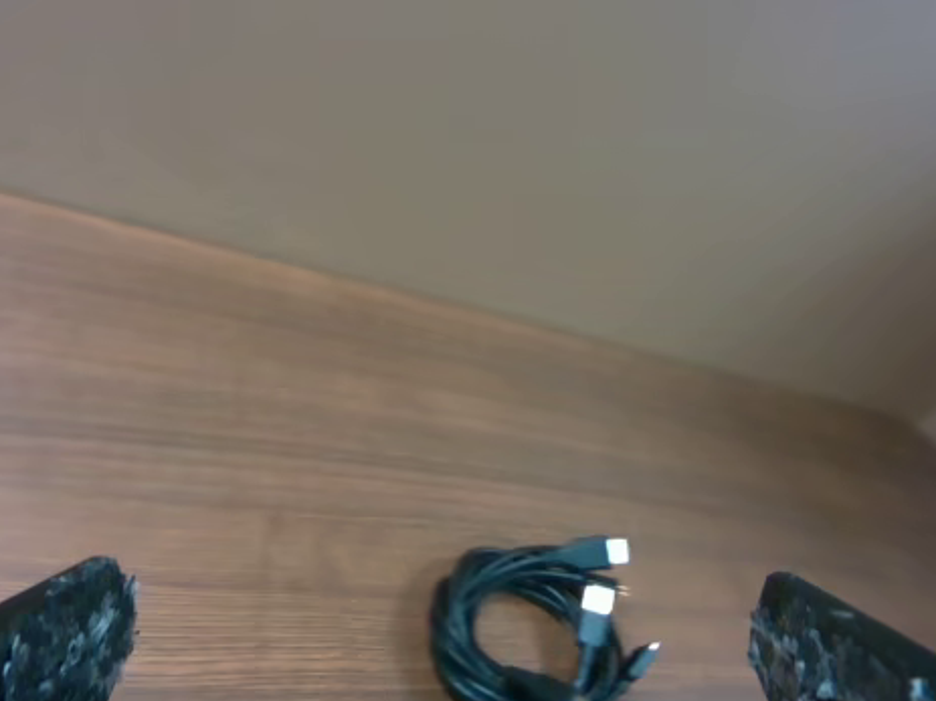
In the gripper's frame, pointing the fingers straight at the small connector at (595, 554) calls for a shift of 0.09 metres to the right and 0.21 metres down.
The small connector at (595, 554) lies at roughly 0.40 metres from the camera.
